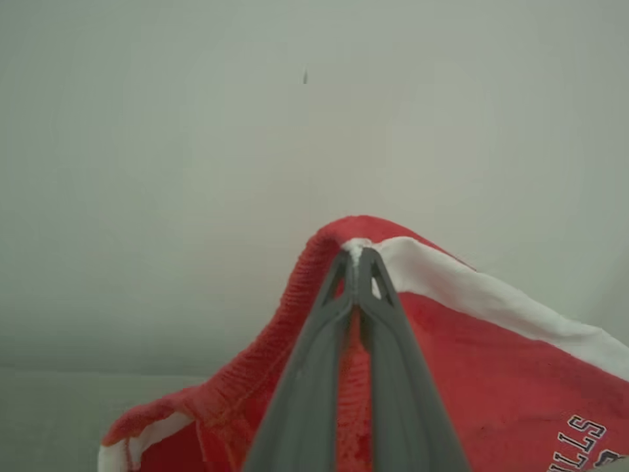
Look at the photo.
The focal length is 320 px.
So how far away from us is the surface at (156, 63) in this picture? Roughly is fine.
about 24 centimeters
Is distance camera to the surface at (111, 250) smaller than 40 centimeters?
yes
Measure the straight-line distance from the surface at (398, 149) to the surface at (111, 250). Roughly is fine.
about 29 centimeters
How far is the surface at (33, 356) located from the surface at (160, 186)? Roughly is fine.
about 22 centimeters
